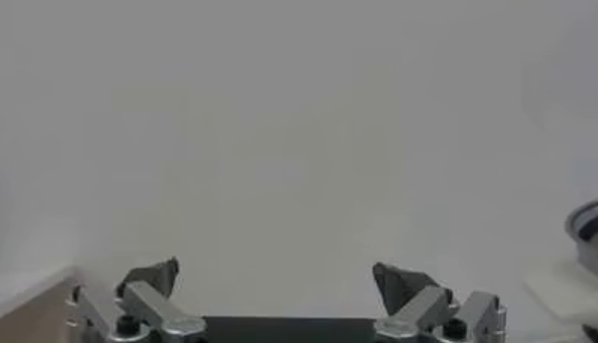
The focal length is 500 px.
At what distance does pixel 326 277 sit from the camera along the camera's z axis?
2.361ft

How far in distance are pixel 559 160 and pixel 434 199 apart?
16.9cm

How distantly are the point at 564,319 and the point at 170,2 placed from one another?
0.617 metres

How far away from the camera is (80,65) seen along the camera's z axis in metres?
0.717

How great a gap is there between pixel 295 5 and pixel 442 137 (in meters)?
0.272

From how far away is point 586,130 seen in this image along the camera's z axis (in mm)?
681

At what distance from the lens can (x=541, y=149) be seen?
0.687 meters

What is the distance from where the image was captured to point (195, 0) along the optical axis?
698 mm

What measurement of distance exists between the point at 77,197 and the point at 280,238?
31.7 centimetres

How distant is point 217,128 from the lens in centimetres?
71.1

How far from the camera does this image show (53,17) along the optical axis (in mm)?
714

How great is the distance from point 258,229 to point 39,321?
1.254 feet

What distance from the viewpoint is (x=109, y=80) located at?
71.5cm

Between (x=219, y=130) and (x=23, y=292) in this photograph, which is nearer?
(x=23, y=292)

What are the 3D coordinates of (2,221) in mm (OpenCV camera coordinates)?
(-468, 80, 746)

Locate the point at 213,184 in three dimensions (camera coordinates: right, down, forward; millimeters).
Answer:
(-126, 18, 718)

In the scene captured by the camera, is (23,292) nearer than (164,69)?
Yes

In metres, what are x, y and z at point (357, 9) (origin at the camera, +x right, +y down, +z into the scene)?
(0.080, -0.223, 0.686)

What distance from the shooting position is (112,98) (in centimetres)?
71.8

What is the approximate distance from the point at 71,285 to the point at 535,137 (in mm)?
704
